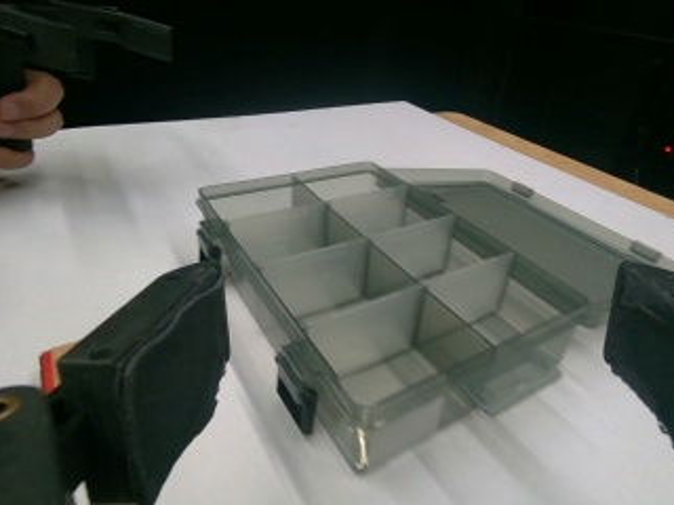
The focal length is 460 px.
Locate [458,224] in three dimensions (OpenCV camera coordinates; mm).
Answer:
(74, -17, 273)

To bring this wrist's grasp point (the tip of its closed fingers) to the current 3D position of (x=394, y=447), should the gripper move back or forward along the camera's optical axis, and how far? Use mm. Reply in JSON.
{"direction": "forward", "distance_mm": 68}

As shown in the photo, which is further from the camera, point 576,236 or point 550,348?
point 576,236

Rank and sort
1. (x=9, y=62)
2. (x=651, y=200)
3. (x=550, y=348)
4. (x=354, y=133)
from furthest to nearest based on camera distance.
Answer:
(x=354, y=133)
(x=651, y=200)
(x=9, y=62)
(x=550, y=348)

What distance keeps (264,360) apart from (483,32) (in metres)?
1.302

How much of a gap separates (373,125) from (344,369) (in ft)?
1.383

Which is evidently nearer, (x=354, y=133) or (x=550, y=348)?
(x=550, y=348)

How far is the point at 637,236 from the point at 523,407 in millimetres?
229

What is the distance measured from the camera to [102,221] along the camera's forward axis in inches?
13.30

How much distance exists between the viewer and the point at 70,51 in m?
0.265

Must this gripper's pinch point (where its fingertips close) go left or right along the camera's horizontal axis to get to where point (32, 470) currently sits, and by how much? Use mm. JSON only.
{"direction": "left", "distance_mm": 50}

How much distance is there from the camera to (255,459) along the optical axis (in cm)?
18.3

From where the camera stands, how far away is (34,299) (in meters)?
0.262

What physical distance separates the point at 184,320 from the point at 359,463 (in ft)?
0.409

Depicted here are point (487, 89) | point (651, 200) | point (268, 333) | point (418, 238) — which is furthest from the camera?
point (487, 89)

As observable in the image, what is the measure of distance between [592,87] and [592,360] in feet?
4.486

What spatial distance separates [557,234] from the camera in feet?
1.110

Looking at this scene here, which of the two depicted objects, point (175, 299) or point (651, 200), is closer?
point (175, 299)

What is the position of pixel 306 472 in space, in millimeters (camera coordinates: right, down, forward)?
(-11, 85, 178)

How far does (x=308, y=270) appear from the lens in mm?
238

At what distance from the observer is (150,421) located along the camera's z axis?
0.067m

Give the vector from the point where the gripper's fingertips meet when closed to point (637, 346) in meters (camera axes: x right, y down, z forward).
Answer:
(0.039, 0.011, -0.029)

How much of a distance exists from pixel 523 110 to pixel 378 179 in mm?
1298

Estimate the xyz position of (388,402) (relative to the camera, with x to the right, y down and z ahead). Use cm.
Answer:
(1.8, 5.1, 15.5)

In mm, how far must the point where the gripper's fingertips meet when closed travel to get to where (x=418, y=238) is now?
161

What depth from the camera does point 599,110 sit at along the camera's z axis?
1327mm

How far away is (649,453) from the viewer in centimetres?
18.6
